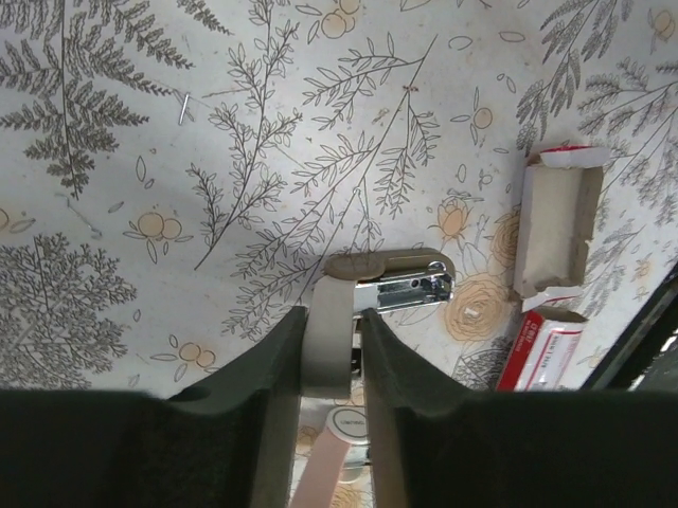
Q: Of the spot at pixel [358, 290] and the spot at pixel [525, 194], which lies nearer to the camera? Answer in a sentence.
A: From the camera's viewpoint, the closer of the spot at pixel [358, 290] and the spot at pixel [525, 194] is the spot at pixel [358, 290].
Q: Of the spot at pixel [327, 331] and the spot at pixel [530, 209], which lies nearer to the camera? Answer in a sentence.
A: From the camera's viewpoint, the closer of the spot at pixel [327, 331] and the spot at pixel [530, 209] is the spot at pixel [327, 331].
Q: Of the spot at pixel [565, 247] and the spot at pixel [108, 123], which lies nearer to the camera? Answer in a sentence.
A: From the camera's viewpoint, the closer of the spot at pixel [565, 247] and the spot at pixel [108, 123] is the spot at pixel [108, 123].
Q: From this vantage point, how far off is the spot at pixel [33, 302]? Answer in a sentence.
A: Measured from the camera, the spot at pixel [33, 302] is 16.2 centimetres away.
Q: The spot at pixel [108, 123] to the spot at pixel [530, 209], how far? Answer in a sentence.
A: The actual distance between the spot at pixel [108, 123] and the spot at pixel [530, 209] is close to 18.5 centimetres.
